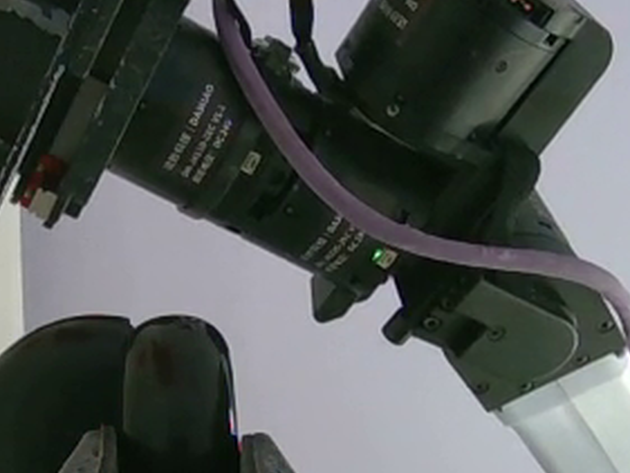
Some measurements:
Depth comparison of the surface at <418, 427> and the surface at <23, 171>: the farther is the surface at <418, 427>.
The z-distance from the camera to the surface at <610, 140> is 84 centimetres.
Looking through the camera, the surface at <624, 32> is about 83 centimetres away.
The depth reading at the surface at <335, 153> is 29 centimetres.
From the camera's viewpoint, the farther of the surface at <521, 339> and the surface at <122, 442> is the surface at <521, 339>.
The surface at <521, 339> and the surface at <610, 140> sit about 57 centimetres from each other.
